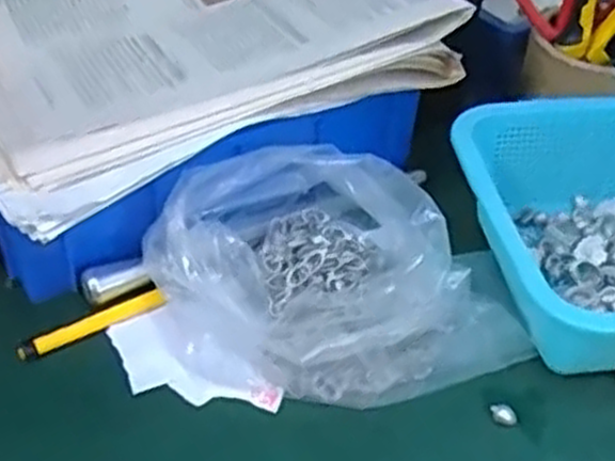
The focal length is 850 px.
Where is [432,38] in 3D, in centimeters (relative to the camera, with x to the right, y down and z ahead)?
(7.3, -11.2, 49.9)

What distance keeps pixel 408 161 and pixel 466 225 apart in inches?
2.31

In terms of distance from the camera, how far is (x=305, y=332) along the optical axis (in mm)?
455

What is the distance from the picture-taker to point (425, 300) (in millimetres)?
458

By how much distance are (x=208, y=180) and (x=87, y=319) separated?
103 mm

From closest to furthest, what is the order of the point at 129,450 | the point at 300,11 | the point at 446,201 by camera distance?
the point at 129,450 < the point at 300,11 < the point at 446,201

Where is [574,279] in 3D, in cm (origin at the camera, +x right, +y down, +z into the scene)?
(16.2, 2.9, 51.5)

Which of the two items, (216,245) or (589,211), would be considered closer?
(216,245)

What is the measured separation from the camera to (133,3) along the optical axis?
1.800ft

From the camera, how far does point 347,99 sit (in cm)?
49.8

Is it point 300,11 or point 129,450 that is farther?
point 300,11

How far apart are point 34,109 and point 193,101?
0.290 ft

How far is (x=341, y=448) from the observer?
1.410ft

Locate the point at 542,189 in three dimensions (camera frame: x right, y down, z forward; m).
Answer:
(0.153, -0.027, 0.552)

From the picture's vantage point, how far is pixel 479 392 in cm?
45.8

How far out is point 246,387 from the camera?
45.4 centimetres

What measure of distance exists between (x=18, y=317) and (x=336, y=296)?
18.5cm

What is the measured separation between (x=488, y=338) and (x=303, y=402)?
0.11m

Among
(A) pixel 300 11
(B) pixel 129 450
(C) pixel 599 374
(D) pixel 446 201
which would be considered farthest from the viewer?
(D) pixel 446 201

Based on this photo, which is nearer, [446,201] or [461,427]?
[461,427]

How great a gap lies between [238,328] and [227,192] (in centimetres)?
8.0

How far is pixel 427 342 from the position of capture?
1.532 feet

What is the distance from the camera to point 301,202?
21.11 inches
